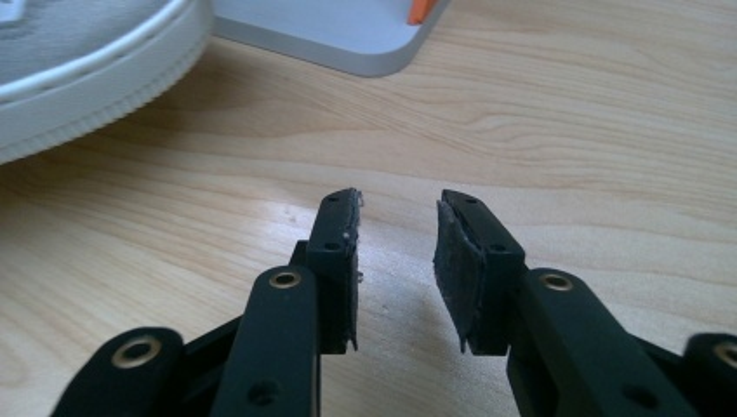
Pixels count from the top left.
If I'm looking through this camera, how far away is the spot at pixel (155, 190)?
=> 147mm
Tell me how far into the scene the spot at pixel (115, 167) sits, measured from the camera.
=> 153mm
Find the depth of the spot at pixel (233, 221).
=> 138mm
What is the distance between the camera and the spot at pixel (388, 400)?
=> 106mm
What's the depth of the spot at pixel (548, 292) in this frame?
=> 63mm
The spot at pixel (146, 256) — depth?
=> 132mm
